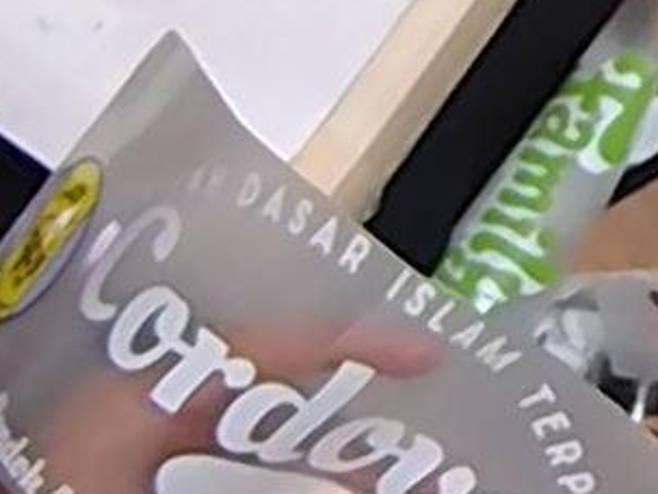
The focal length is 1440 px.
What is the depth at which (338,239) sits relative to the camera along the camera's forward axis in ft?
1.080

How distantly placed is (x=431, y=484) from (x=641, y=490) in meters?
0.051

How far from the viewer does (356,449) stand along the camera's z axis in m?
0.359

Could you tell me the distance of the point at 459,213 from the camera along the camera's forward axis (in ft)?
2.664

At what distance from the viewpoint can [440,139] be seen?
794 millimetres

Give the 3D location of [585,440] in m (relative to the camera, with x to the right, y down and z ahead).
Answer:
(0.060, 0.045, 0.345)

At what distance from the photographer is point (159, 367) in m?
0.348

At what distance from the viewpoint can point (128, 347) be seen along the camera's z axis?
353mm

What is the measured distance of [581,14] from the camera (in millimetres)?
821

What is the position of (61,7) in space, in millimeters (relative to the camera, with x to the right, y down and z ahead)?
(-130, -116, 693)

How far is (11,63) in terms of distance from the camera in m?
0.693

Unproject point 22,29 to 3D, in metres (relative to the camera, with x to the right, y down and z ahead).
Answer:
(-0.149, -0.105, 0.693)

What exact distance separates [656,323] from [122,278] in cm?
46.9

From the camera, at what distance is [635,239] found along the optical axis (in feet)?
2.768
